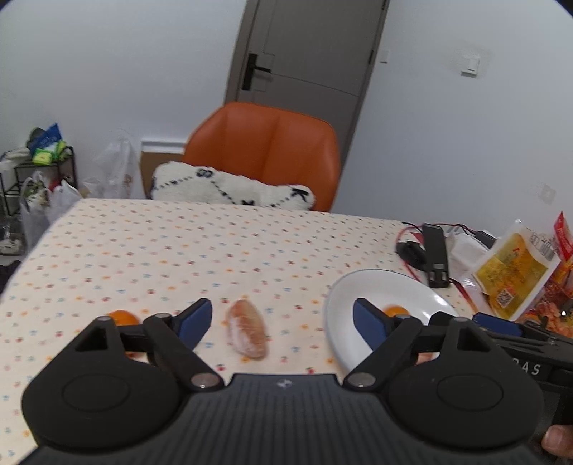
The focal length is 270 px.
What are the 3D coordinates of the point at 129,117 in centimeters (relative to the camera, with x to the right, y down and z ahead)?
(-94.5, -74.0, 130.1)

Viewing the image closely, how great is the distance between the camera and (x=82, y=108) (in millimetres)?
1149

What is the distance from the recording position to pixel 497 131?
0.690 m

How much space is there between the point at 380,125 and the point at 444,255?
1.233 metres

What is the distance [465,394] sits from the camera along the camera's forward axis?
0.045 m

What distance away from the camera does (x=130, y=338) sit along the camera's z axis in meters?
0.084

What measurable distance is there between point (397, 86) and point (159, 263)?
1.507 meters

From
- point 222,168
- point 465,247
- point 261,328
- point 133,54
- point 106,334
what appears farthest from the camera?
point 133,54

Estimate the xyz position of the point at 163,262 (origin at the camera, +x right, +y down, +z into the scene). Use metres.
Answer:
(-0.158, 0.030, 0.322)

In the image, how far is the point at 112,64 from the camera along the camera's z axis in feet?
3.509

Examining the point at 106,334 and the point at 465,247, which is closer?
the point at 106,334

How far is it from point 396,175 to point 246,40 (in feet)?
3.755

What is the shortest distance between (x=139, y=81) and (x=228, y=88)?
55.2 cm

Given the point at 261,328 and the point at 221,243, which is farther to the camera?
the point at 221,243

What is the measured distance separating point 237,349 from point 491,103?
114.1 cm

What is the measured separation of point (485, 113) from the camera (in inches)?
28.70

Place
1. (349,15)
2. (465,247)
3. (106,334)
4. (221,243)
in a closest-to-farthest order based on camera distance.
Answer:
(106,334), (221,243), (465,247), (349,15)

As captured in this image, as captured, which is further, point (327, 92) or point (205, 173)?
point (327, 92)

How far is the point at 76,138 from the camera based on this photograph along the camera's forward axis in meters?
1.241

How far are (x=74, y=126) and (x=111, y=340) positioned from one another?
6.122 feet

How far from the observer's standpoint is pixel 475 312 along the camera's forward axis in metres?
0.363

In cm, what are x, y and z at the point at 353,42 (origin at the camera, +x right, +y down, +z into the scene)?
(43.6, -125.1, 131.7)

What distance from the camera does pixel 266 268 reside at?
362 mm
